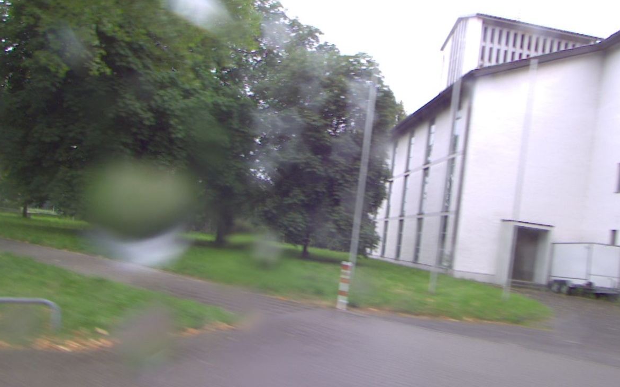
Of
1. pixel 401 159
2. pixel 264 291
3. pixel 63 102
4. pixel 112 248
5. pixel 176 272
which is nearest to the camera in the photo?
pixel 264 291

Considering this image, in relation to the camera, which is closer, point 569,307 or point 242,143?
point 569,307

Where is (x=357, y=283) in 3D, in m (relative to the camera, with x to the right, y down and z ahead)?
(1.35, 2.46, 14.53)

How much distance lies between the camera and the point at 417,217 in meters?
32.6

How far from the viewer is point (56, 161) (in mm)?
21601

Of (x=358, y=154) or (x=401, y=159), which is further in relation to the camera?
(x=401, y=159)

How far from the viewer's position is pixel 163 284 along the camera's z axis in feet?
36.6

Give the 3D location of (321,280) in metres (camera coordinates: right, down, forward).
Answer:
(0.33, 2.19, 13.52)

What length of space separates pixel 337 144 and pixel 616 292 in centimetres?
1302

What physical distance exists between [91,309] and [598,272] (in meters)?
21.1

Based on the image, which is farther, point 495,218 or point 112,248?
point 495,218

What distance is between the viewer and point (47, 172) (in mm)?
23129

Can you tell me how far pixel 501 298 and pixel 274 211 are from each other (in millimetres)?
10654

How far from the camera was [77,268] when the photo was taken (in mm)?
12056

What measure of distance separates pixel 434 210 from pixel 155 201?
616 inches

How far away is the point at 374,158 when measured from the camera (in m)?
23.8

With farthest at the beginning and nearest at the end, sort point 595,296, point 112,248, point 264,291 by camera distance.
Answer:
point 595,296, point 112,248, point 264,291

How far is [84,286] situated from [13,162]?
604 inches

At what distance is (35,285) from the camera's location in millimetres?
8536

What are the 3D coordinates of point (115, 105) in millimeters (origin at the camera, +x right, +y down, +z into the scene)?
(-7501, -3224, 20953)

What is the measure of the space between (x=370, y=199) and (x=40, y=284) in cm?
1658

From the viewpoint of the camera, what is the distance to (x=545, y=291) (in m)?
23.0

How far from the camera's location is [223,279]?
12.3 meters
